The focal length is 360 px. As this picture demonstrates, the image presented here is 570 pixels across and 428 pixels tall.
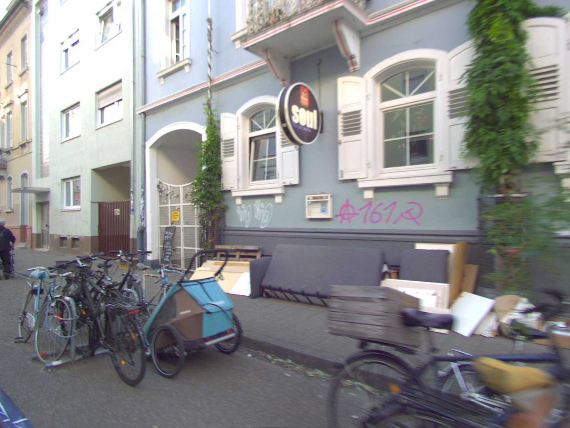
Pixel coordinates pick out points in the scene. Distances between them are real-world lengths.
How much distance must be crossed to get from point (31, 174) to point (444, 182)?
60.9 feet

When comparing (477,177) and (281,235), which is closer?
(477,177)

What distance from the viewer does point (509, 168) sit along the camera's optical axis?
14.1 feet

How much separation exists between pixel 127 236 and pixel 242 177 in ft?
18.8

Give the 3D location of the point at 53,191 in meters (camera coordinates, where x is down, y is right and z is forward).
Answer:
(-0.92, -9.86, 14.82)

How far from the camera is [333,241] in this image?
6248 millimetres

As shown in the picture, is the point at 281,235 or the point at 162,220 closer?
the point at 281,235

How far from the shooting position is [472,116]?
15.9ft

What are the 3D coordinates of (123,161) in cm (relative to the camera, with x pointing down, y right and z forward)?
(-163, -510, 1105)

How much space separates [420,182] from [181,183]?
25.5 feet

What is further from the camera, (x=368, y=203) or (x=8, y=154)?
(x=8, y=154)

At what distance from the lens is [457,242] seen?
500 centimetres

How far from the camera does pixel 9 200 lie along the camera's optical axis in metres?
19.4

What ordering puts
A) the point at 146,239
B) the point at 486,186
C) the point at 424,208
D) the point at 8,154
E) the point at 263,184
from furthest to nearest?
the point at 8,154
the point at 146,239
the point at 263,184
the point at 424,208
the point at 486,186

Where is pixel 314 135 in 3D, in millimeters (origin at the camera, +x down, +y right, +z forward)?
(-1327, 518, 6234)

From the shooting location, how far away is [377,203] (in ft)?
19.1

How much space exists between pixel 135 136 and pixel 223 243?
16.4ft

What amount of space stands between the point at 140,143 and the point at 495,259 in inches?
369

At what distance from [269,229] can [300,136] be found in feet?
6.88

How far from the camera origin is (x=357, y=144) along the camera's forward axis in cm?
597

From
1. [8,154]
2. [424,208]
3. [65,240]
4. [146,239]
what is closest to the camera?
[424,208]

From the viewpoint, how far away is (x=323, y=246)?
579 centimetres

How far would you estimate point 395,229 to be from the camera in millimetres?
5649
